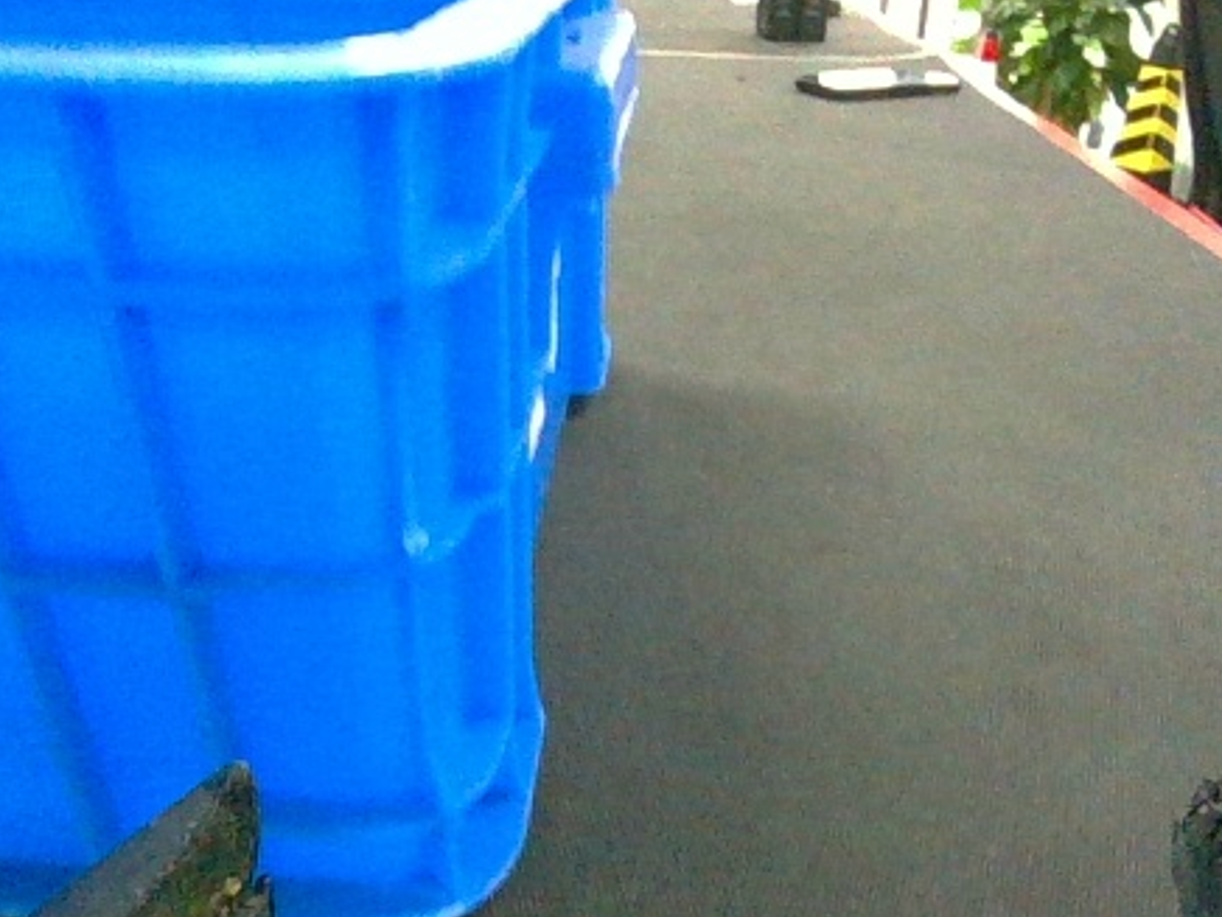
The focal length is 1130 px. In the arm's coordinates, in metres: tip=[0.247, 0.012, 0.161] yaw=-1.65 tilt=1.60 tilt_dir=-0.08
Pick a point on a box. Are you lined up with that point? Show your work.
Box: at (127, 382)
Spot straight below the gripper: below the image
Offset right in the image ≈ -0.080 m
Offset up in the image ≈ 0.070 m
Image right, in the arm's axes = (cos(yaw), sin(yaw)) = (cos(-1.65), sin(-1.65)) = (-0.079, -0.997)
Image up, in the arm's axes = (-sin(yaw), cos(yaw)) = (0.997, -0.079)
Move = offset right × image right + offset up × image up = -0.080 × (-0.079, -0.997) + 0.070 × (0.997, -0.079) = (0.076, 0.074) m
New position = tip + move = (0.247, 0.012) + (0.076, 0.074) = (0.323, 0.086) m
Distance to move = √(0.076² + 0.074²) = 0.106 m
Lined up (within 0.02 m)? 0.106 ≥ 0.02, so no
